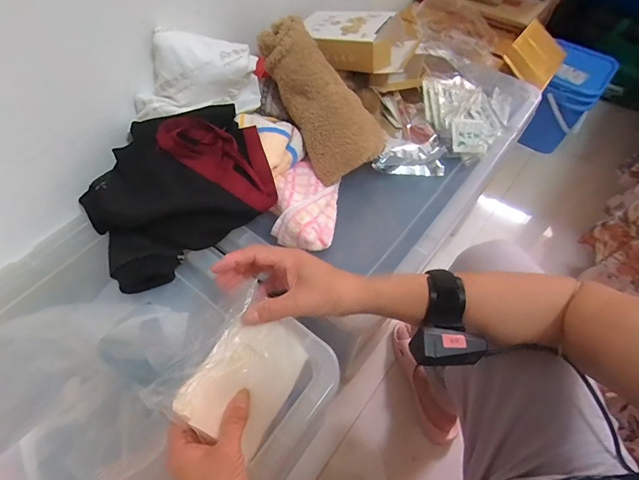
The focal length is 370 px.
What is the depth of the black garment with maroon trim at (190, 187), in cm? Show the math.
Edges: (108, 267), (265, 153)
Real span ≈ 28.7 cm
Span in the image = √((265 − 108)² + (267 − 153)²) = 194 px
Distance from the camera = focal length × real span / span in the image = 370 × 28.7 / 194 = 54.7 cm
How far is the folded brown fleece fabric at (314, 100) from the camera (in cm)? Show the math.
Edges: (270, 26), (359, 166)
Real span ≈ 27.2 cm
Span in the image = √((359 − 270)² + (166 − 26)²) = 166 px
Distance from the camera = focal length × real span / span in the image = 370 × 27.2 / 166 = 60.6 cm
